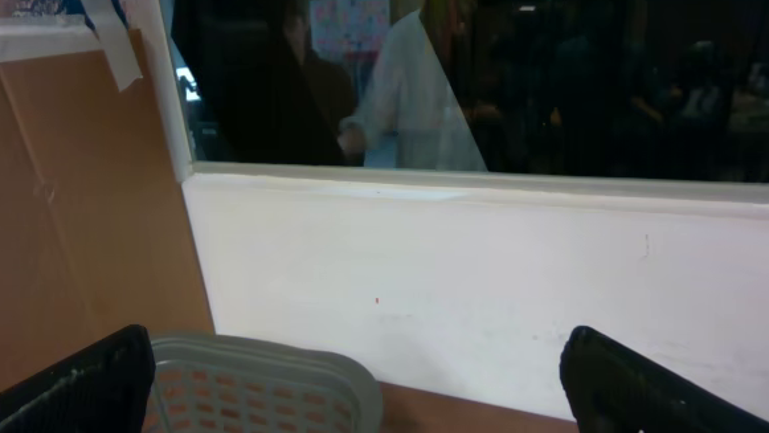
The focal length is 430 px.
- How much further along its pointing direction must the tool tip go to reach the level of the grey basket at (237, 384)?
[A] 0.119 meters
[B] 0.056 meters
[C] 0.251 meters
- [C]
- sideways + vertical offset from gripper axis to the grey basket at (237, 384)
[A] 0.124 meters right, 0.307 meters up
[B] 0.124 meters left, 0.307 meters up
[C] 0.124 meters left, 0.307 meters down
[D] 0.124 meters right, 0.307 meters down
- [C]
